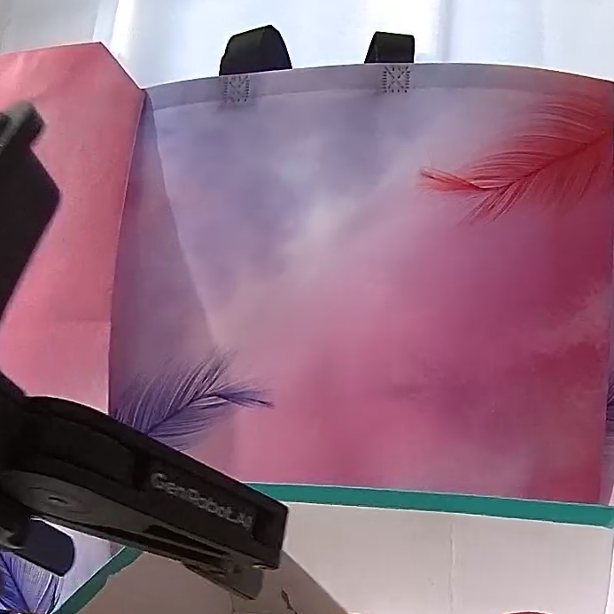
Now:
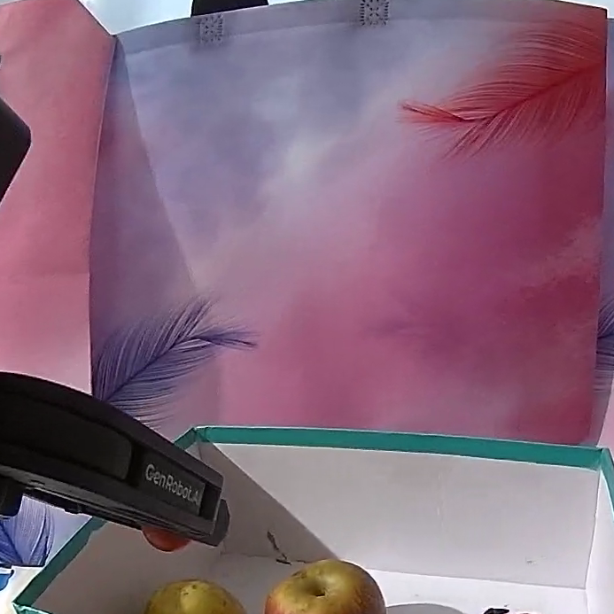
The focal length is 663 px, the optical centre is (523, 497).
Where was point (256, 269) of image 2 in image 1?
[275, 329]
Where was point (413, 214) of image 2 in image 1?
[429, 279]
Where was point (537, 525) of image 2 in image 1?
[552, 584]
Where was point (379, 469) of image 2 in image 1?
[396, 527]
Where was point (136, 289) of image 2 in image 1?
[155, 342]
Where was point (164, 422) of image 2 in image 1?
hidden
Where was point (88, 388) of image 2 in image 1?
hidden
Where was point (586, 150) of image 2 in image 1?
[596, 219]
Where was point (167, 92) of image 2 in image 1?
[192, 148]
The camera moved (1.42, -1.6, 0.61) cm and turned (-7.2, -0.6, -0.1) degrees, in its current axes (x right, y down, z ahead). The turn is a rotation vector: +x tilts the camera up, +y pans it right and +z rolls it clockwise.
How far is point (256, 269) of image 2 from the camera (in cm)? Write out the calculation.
Match in image 1: (275, 329)
Lens distortion: too large to triangulate
Depth by eye ≈ 43.2 cm
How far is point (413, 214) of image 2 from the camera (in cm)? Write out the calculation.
Match in image 1: (429, 279)
Lens distortion: too large to triangulate
Depth by eye ≈ 43.4 cm
